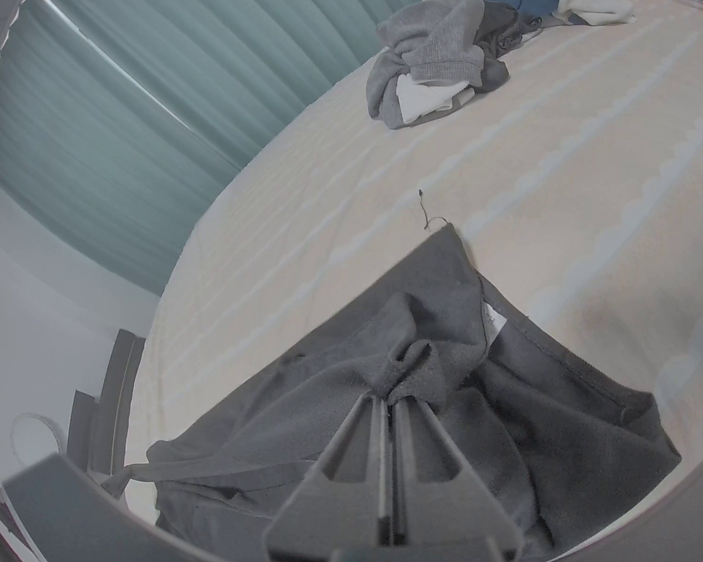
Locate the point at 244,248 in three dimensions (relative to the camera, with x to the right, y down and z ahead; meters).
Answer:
(-0.208, -0.060, 0.451)

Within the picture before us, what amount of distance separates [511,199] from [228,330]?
0.38 m

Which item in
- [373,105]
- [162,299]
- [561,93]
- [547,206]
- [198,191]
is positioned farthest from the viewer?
[198,191]

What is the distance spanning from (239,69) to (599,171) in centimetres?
161.1

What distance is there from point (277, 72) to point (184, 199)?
1060 mm

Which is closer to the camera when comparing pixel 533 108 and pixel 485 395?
pixel 485 395

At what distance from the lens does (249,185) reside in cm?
77.0

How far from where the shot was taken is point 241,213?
617 millimetres

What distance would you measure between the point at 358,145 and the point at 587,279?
36.0 centimetres

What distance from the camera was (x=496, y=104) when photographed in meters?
0.20

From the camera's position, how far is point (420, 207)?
20.2cm

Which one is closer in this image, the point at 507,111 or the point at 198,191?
the point at 507,111

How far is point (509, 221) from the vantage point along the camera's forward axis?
141mm

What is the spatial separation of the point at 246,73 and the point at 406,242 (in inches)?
59.81

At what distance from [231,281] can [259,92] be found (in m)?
1.30

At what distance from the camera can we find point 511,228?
138mm

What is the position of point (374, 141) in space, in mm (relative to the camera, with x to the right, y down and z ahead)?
(31, -206, 323)

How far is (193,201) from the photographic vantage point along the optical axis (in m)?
1.53

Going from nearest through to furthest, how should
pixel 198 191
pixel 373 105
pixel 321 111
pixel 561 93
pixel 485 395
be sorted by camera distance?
pixel 485 395
pixel 561 93
pixel 373 105
pixel 321 111
pixel 198 191

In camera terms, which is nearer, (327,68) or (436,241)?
(436,241)

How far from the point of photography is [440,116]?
0.25 meters

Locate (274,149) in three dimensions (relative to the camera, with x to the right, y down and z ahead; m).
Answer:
(-0.314, -0.508, 0.856)

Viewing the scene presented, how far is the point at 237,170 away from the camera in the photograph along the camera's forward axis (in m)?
1.44
